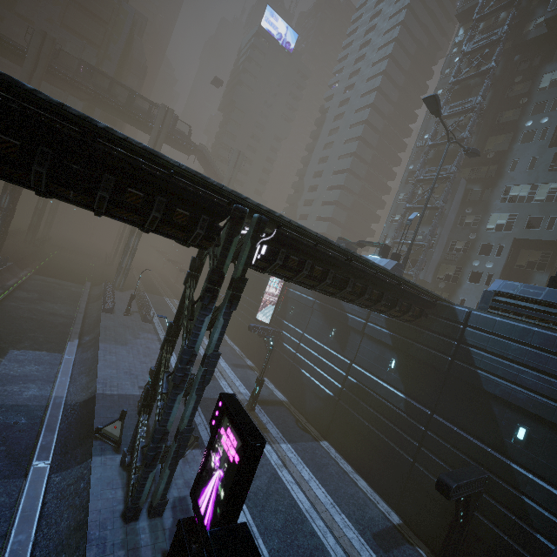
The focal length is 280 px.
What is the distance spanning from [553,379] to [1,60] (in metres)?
80.9

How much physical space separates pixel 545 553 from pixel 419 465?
5.09 m

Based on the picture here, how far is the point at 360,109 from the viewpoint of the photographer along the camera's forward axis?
2018 inches

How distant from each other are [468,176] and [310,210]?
27.6 metres

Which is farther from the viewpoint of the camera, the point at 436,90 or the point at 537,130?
the point at 436,90

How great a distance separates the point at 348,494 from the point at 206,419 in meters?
9.24

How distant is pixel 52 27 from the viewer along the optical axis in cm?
4572

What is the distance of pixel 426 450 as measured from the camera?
49.2ft

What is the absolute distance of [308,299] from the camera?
84.9 feet

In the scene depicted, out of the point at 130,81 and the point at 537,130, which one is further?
the point at 130,81

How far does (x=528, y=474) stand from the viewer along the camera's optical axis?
1173cm

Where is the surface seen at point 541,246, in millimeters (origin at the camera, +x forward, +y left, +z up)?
(25906, -24490, 2955)

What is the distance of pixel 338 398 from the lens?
807 inches

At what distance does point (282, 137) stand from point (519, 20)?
5154 cm

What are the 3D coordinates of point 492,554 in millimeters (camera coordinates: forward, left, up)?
(12055, -9248, -11961)

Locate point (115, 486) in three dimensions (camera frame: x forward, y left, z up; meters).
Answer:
(11.17, 6.55, -8.36)

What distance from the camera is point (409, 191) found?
35.6 meters

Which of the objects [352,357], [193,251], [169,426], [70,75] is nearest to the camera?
[169,426]

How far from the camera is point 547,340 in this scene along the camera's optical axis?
12.4 metres

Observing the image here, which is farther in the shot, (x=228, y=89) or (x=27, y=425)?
(x=228, y=89)

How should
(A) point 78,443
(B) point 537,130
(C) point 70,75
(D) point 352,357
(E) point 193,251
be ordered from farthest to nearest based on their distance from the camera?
(E) point 193,251, (C) point 70,75, (B) point 537,130, (D) point 352,357, (A) point 78,443

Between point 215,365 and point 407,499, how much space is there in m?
13.7

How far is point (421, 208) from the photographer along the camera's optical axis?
32531 mm
